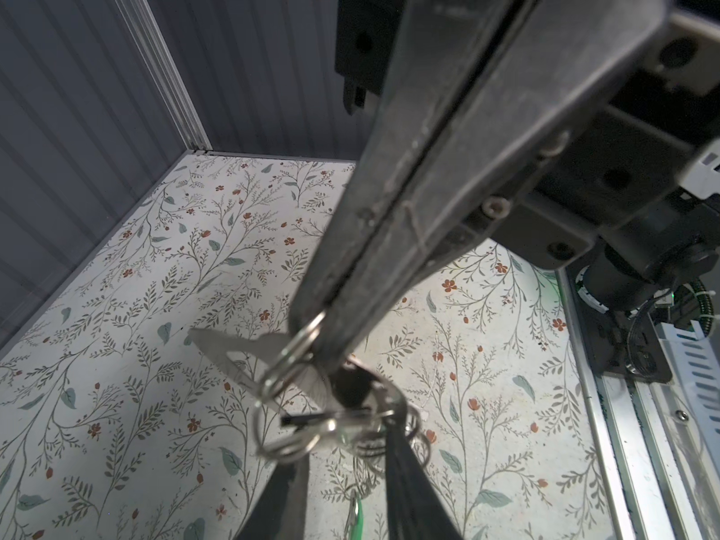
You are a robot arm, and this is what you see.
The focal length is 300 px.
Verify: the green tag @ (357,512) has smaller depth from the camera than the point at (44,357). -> Yes.
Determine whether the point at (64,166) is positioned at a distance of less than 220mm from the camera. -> No.
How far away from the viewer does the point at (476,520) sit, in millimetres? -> I'd say 267mm.
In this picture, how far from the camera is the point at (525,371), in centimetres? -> Roughly 34.2cm from the viewpoint.
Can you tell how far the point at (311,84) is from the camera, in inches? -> Roughly 22.7in from the viewpoint.
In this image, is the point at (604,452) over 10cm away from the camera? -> Yes.
